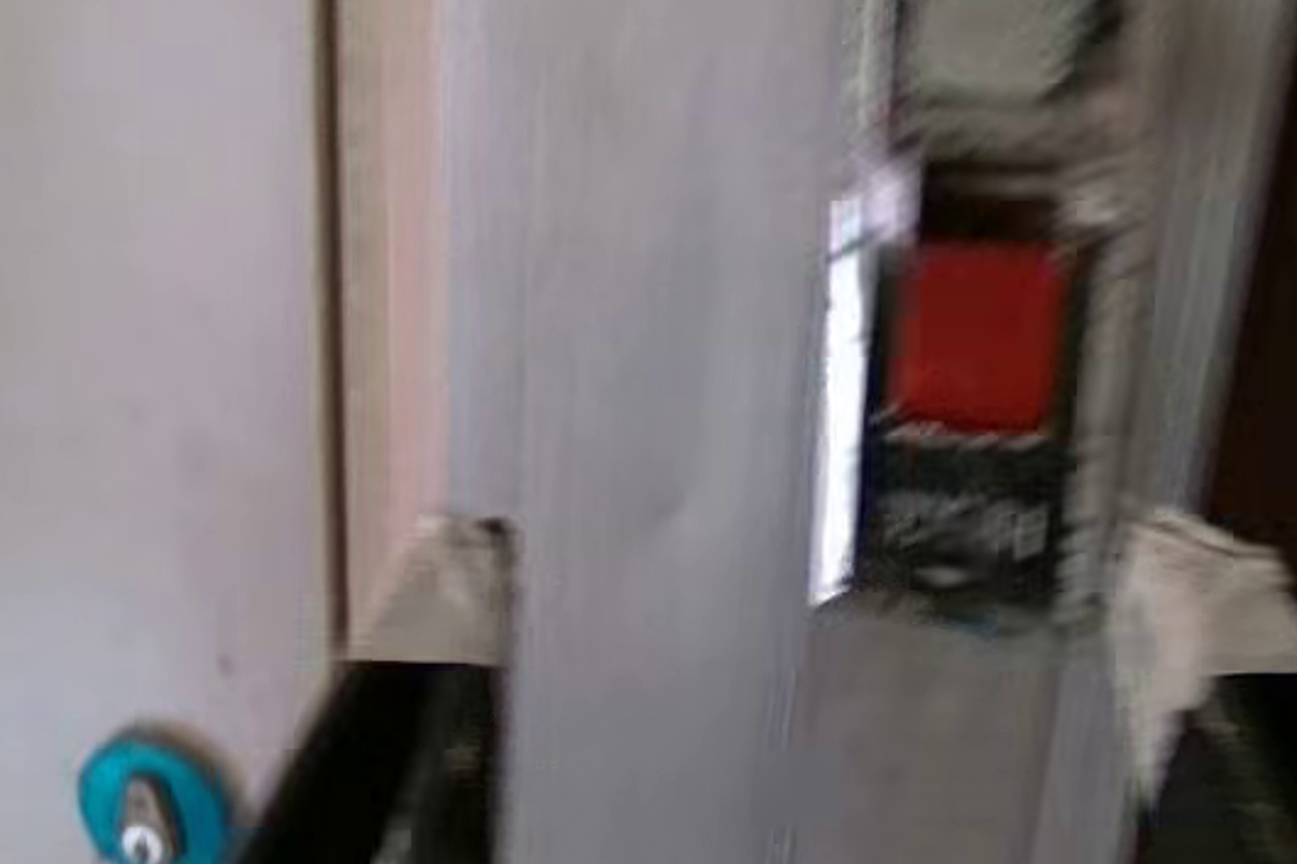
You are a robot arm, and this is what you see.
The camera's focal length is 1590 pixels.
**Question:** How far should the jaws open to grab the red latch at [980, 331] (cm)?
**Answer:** Around 1.5 centimetres across.

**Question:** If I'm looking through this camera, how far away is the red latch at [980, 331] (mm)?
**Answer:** 140 millimetres or so.

